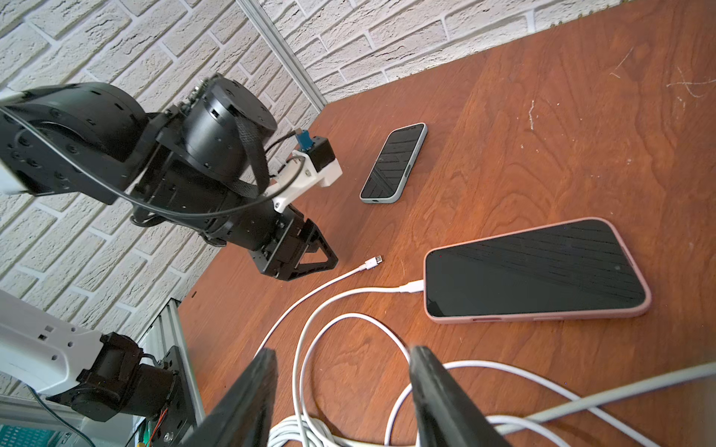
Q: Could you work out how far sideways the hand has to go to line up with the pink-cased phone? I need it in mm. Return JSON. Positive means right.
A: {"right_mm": 179}
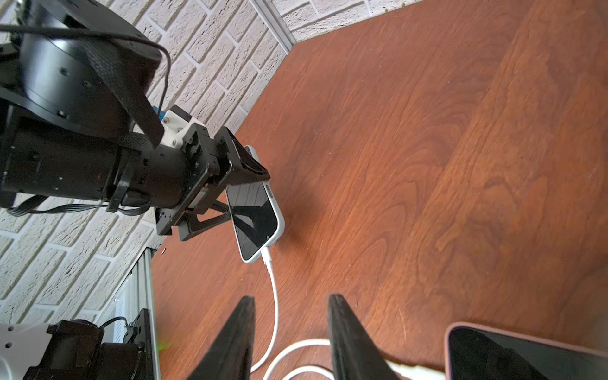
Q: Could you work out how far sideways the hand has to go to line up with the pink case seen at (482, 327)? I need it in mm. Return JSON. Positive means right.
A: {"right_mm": 128}
